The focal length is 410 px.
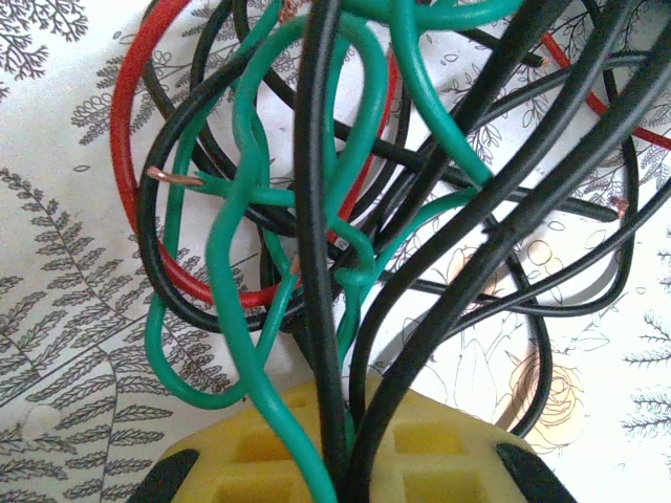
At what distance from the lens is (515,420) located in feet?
0.36

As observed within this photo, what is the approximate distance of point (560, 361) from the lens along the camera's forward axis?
11.7 centimetres

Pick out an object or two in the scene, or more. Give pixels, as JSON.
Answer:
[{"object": "green cable", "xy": [407, 72]}, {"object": "black cable", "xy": [315, 210]}]

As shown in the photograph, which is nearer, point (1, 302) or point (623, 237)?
point (1, 302)

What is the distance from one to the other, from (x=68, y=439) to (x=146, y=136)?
0.235 ft

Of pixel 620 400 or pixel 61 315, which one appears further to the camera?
pixel 620 400

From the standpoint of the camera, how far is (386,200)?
0.11 metres

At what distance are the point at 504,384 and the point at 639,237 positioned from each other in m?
0.07

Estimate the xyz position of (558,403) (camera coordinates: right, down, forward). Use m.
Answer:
(0.061, 0.042, 0.113)

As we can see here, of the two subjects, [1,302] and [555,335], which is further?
[555,335]

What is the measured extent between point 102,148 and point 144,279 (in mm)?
35

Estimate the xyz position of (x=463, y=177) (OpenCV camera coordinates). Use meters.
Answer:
(0.036, -0.021, 0.117)

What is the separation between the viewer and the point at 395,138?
120 millimetres

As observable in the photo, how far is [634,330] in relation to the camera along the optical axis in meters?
0.13

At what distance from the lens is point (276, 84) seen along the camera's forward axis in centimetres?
10.3

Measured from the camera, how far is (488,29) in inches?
5.56

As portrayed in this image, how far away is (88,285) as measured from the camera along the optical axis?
9.2 centimetres

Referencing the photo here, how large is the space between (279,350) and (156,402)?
0.03 metres
